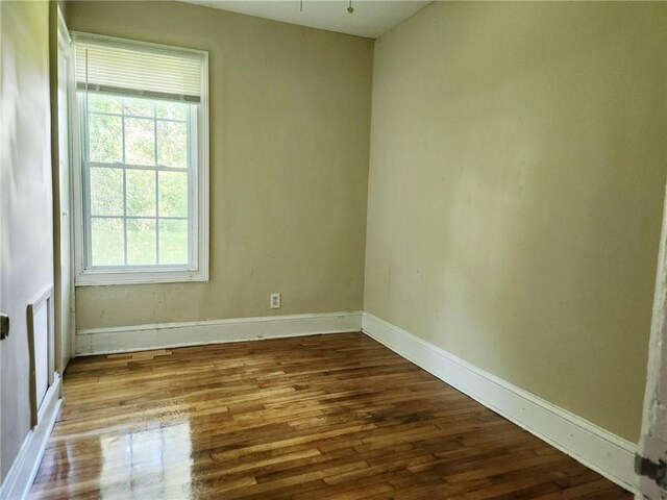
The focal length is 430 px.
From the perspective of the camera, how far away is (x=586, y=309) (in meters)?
2.01

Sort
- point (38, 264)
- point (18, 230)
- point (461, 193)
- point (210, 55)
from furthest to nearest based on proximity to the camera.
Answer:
point (210, 55) → point (461, 193) → point (38, 264) → point (18, 230)

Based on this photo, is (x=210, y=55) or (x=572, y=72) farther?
(x=210, y=55)

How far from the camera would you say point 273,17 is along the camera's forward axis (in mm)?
3414

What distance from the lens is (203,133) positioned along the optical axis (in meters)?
3.35

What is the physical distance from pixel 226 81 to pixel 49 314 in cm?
213

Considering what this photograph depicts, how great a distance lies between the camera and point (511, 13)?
7.89ft

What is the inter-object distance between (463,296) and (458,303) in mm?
72

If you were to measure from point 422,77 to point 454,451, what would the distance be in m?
2.49

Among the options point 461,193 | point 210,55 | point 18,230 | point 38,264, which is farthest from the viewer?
point 210,55

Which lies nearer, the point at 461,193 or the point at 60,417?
the point at 60,417

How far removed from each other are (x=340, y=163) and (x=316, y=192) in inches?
13.5

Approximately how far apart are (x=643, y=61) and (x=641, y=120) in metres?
0.24

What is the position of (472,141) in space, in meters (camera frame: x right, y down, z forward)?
(0.87, -0.68, 2.70)

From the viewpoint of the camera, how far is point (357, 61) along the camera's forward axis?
3773mm

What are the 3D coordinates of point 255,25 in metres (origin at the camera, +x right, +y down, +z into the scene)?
(-0.62, -1.79, 3.43)

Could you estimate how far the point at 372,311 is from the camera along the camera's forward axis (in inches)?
153

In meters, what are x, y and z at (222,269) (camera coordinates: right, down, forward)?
(-0.91, 0.16, 3.53)

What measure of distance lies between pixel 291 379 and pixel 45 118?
2030 mm

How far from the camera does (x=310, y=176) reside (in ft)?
12.2

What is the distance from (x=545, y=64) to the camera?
2.20m

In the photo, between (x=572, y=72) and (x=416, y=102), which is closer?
(x=572, y=72)

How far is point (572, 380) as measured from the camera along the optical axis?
2.08 m
